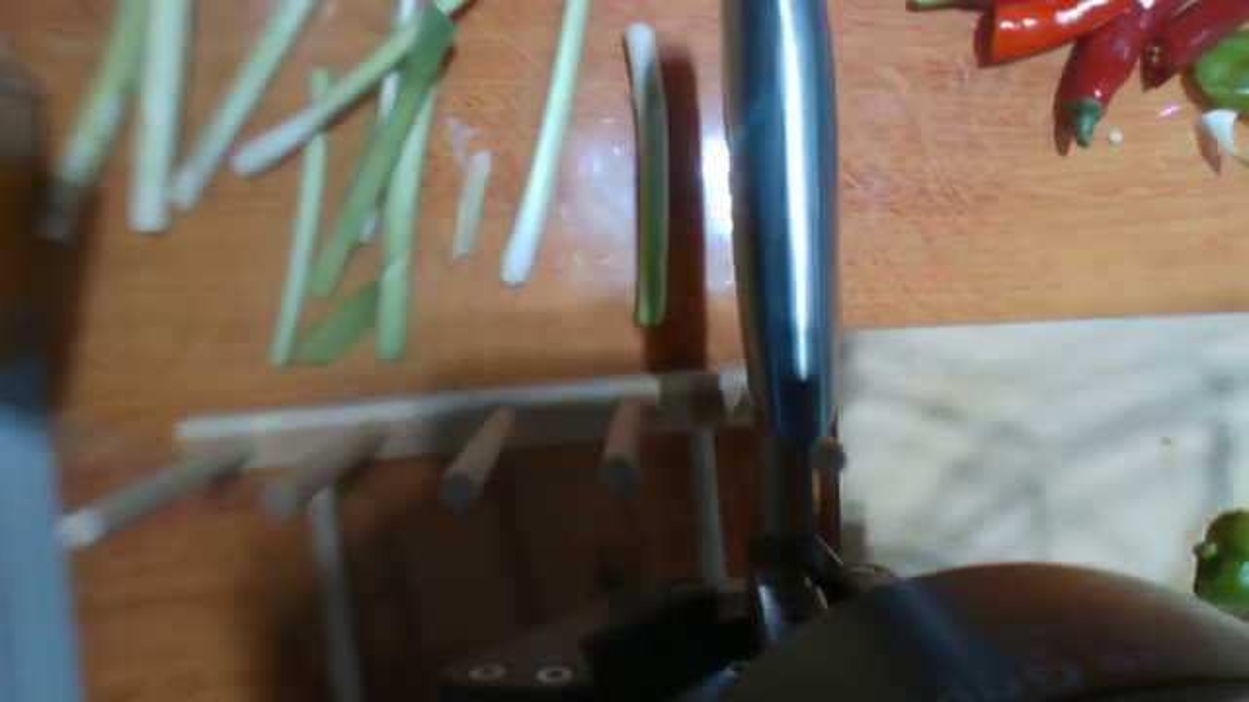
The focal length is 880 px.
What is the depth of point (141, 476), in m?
0.310
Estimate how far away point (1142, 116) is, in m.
0.310
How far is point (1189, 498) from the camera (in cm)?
30.6
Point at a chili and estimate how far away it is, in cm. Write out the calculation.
Location: (1117, 41)
Opposite edges: (1084, 40), (1131, 71)
Apparent span = sqrt((1131 - 1084)**2 + (71 - 40)**2) = 56 px
True span ~ 1.8 cm
Distance = focal length * true span / apparent span = 880 * 1.8 / 56 = 28.3 cm
